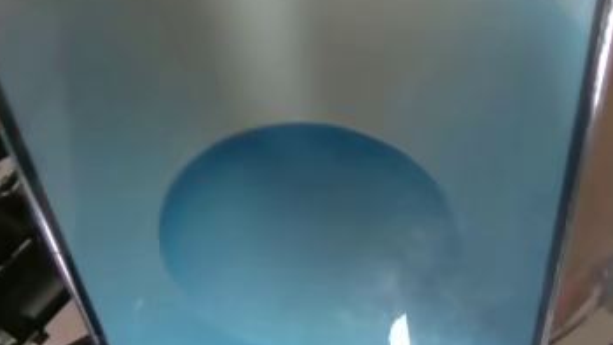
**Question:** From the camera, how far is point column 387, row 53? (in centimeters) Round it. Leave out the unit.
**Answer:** 6

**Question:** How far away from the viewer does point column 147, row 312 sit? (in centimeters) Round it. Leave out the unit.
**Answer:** 9

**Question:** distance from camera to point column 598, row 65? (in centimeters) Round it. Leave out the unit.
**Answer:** 6

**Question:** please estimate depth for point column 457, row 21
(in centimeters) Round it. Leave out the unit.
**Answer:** 6

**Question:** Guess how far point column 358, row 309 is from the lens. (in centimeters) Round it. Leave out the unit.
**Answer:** 9

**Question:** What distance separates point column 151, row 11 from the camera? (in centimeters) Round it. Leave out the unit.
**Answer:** 6

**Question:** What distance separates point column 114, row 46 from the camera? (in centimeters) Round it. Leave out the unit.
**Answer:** 7

